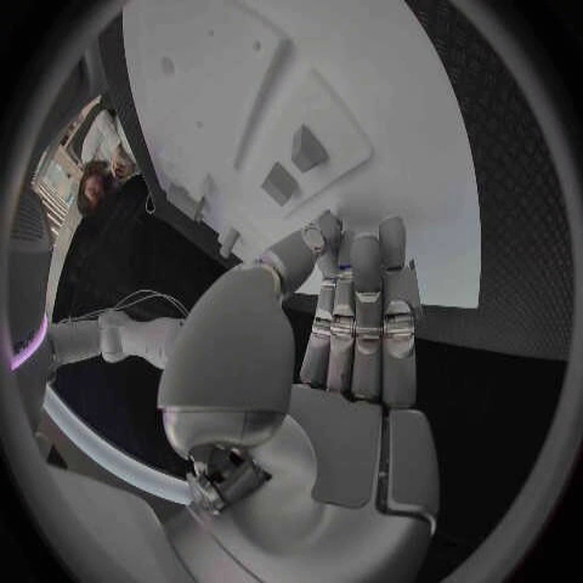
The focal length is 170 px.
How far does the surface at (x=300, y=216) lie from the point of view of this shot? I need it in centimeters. Maybe 16.1 cm.
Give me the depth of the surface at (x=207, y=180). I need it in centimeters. The depth is 17.5 cm.
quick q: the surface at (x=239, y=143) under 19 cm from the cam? yes
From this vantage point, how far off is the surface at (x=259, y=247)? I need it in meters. The surface at (x=259, y=247) sits about 0.259 m away.
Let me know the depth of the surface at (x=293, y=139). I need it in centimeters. It's about 8.4 cm away.
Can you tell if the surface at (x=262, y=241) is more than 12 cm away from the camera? yes
